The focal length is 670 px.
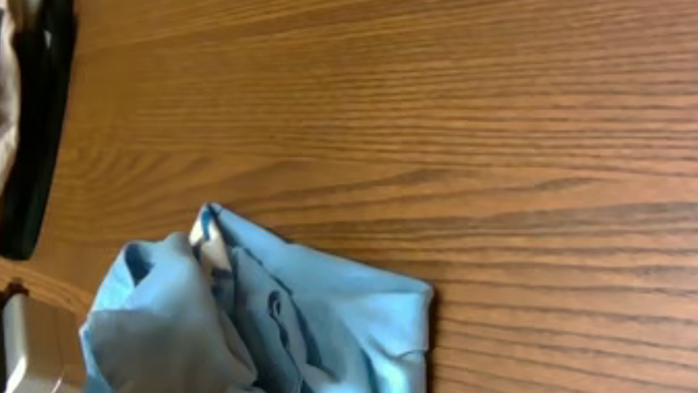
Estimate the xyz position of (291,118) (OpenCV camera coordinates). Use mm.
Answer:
(-37, -48, 421)

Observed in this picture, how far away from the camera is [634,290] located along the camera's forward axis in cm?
28.8

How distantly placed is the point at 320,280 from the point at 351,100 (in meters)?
0.10

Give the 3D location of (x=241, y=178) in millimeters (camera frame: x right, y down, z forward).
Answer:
(-73, -12, 445)

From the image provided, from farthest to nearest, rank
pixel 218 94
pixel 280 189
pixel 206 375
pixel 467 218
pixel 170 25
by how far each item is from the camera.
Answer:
pixel 170 25
pixel 218 94
pixel 280 189
pixel 467 218
pixel 206 375

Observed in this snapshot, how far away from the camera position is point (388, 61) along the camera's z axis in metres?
0.38

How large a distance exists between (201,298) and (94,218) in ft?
0.90

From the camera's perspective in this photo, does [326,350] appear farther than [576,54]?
Yes

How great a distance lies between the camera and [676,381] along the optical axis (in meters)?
0.28

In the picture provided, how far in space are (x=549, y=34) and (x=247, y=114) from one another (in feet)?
0.66

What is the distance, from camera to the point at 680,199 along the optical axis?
11.10 inches

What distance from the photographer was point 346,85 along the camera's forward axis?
1.297 feet

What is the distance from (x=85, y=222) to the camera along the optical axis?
0.56 meters

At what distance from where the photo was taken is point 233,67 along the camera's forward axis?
1.510 feet

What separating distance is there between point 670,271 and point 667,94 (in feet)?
0.23

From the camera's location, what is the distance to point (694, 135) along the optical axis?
0.28 m

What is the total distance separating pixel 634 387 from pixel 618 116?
11.2cm

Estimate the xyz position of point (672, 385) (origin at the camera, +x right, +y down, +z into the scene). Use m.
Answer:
(0.125, 0.074, 0.276)

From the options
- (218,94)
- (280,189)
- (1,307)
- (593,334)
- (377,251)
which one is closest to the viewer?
(1,307)

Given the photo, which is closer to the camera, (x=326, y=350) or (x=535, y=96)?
(x=535, y=96)

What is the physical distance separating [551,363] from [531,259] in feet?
0.15

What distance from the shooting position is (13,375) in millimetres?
197

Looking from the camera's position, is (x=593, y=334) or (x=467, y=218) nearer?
(x=593, y=334)
